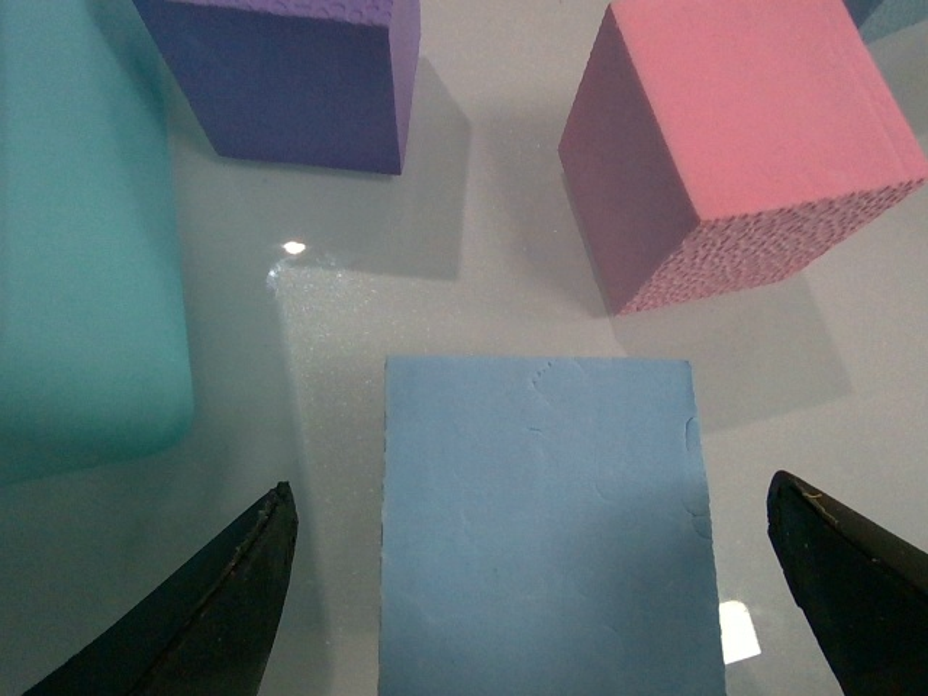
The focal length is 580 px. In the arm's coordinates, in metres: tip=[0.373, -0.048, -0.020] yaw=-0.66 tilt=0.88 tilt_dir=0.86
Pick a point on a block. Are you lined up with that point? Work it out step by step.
Block: pixel (548, 569)
Going straight down, the gripper lands at: (514, 478)
Error right in the image ~ 0.006 m
Error up in the image ~ -0.016 m
Image right, in the arm's axes = (cos(yaw), sin(yaw)) = (cos(-0.66), sin(-0.66)) = (0.790, -0.613)
Image up, in the arm's axes = (-sin(yaw), cos(yaw)) = (0.613, 0.790)
Move = error right * image right + error up * image up = 0.006 * (0.790, -0.613) + (-0.016) * (0.613, 0.790) = (-0.005, -0.016) m
Goal = tip + move = (0.373, -0.048) + (-0.005, -0.016) = (0.368, -0.064) m
Length of the move = sqrt((-0.005)**2 + (-0.016)**2) = 0.017 m
Lined up (within 0.02 m)? 0.017 < 0.02, so yes
